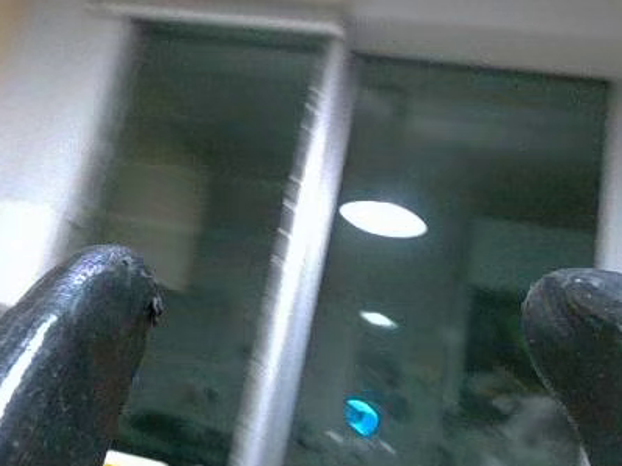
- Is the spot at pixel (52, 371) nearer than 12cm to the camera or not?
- yep
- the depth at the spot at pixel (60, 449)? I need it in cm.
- 6.7cm
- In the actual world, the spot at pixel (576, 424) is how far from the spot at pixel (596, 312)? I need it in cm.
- 1.8cm
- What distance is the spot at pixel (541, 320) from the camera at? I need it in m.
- 0.096m
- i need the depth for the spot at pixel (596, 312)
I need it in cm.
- 8.3cm
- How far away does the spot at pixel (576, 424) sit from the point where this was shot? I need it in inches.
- 3.5in
